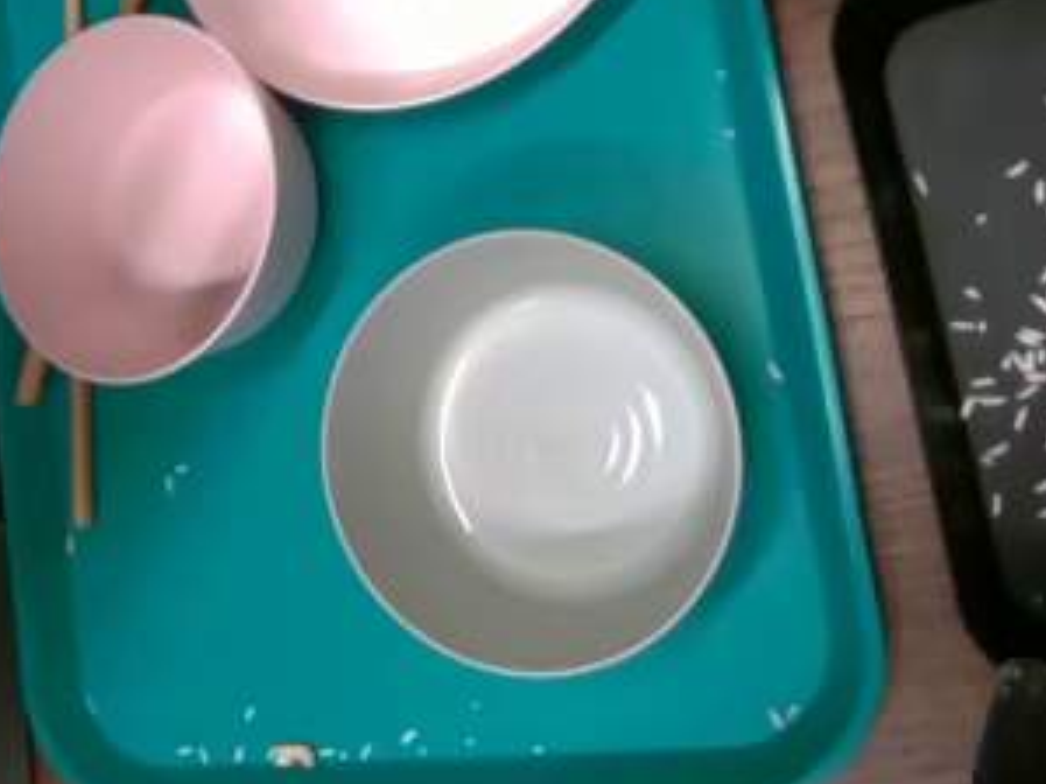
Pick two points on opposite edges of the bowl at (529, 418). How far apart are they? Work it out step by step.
Physical size ≈ 12.1 cm
Edge pixels: (531, 232), (531, 673)
Apparent size = 673 - 232 = 441 px
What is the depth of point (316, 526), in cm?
38.3
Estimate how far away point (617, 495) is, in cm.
33.7
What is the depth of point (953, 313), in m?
0.304
